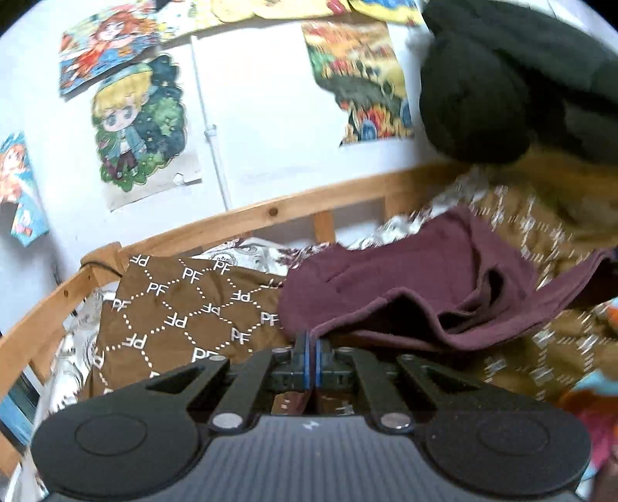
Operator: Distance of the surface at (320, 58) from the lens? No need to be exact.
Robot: 23 inches
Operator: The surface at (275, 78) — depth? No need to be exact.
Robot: 23 inches
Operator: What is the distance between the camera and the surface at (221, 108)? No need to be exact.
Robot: 23 inches
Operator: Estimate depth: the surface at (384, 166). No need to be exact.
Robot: 29 inches
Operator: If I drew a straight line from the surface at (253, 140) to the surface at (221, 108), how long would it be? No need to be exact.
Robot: 5 inches
